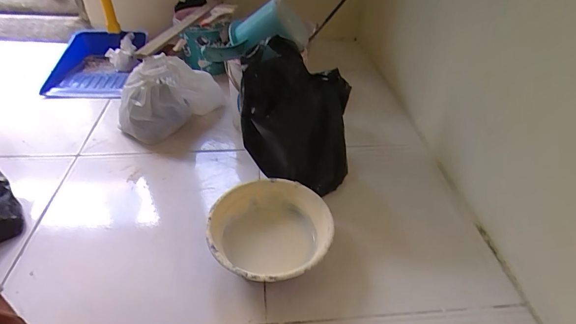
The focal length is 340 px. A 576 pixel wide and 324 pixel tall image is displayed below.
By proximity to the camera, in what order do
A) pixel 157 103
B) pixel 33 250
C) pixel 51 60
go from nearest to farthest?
pixel 33 250, pixel 157 103, pixel 51 60

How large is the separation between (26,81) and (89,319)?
1143 millimetres

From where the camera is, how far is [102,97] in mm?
963

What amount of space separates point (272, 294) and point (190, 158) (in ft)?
1.21

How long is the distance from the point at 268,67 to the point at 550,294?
0.58 metres

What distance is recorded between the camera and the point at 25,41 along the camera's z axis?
4.008ft

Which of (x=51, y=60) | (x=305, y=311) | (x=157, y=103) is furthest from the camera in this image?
(x=51, y=60)

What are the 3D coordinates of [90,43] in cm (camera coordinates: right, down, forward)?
(-63.5, -38.2, 109.6)

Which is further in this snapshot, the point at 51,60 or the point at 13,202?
the point at 51,60

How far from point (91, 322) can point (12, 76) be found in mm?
1190

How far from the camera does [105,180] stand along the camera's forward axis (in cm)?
71.9

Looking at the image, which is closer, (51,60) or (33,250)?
(33,250)

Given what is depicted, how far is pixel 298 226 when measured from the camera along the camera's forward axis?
60.6 centimetres

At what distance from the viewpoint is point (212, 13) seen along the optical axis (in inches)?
38.82

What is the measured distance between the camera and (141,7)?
109.9cm

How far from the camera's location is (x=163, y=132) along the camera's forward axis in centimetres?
77.5

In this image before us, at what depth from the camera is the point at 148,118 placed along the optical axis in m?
0.77

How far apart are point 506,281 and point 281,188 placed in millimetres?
403

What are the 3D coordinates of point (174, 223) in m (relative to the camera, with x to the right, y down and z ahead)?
(-0.213, 0.116, 0.640)

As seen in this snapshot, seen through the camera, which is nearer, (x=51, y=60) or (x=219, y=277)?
(x=219, y=277)

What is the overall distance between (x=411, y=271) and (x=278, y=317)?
0.758 ft

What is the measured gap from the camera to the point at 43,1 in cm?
128.0

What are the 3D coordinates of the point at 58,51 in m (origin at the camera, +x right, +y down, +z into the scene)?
(-0.816, -0.394, 1.210)
